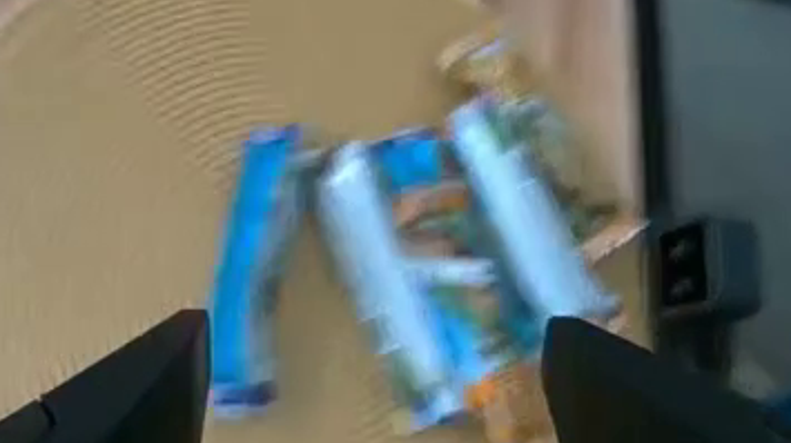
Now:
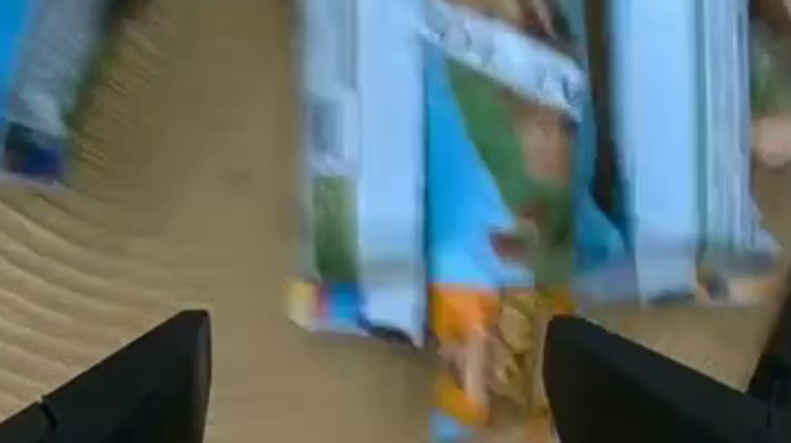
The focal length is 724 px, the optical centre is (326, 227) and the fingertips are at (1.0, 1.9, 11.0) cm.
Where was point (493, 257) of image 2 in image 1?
[482, 360]
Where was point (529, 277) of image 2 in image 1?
[502, 362]
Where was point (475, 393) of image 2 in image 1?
[507, 427]
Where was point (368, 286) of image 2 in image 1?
[430, 399]
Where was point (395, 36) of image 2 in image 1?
[394, 280]
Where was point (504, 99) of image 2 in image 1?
[456, 289]
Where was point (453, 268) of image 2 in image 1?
[465, 372]
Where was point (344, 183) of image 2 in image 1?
[399, 353]
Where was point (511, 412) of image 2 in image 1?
[529, 434]
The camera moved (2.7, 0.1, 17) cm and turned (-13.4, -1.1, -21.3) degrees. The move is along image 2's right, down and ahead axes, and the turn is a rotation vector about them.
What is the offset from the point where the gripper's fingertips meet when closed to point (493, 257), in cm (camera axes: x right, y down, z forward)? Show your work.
Same point in image 1: (482, 360)
Lens distortion: small, but the parallax is too slight for a reliable depth
Estimated depth: about 15.8 cm
Right of the camera = (x - centre x) * depth / focal length = (493 - 326) * 15.8 / 724 = 3.6 cm
Down from the camera = (y - centre y) * depth / focal length = (257 - 227) * 15.8 / 724 = 0.7 cm
Offset = (right, down, depth) - fingertips = (3.6, 0.7, 15.8) - (1.0, 1.9, 11.0) = (2.6, -1.2, 4.8) cm
Would the fingertips close on that exact spot? no
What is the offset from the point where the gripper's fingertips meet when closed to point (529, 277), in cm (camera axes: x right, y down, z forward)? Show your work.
Same point in image 1: (502, 362)
Lens distortion: small
With the camera's turn undone = (502, 362) rotated by (13.4, 1.1, 21.3) degrees = (483, 251)
Parallax in x = 483 - 529 = -46 px
Pixels from centre = 483 - 326 = 157 px
Depth = (focal length * move right - pixels from centre * move ahead) / parallax = (724 * 2.7 - 157 * 17) / (-46) = (1954.8 - 2669) / (-46) = -714.2 / (-46) = 15.5 cm
Right of the camera = (x - centre x) * depth / focal length = (529 - 326) * 15.5 / 724 = 4.3 cm
Down from the camera = (y - centre y) * depth / focal length = (277 - 227) * 15.5 / 724 = 1.1 cm
Offset = (right, down, depth) - fingertips = (4.3, 1.1, 15.5) - (1.0, 1.9, 11.0) = (3.3, -0.8, 4.5) cm
Would the fingertips close on that exact spot? no
